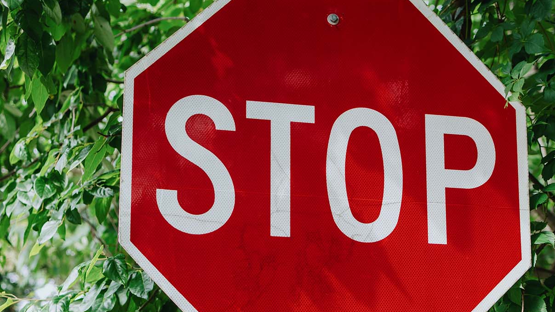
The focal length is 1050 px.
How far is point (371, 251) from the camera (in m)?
2.02
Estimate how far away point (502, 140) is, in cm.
218.6
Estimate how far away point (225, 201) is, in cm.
197.0
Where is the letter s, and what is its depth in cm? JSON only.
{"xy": [202, 163], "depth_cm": 198.8}
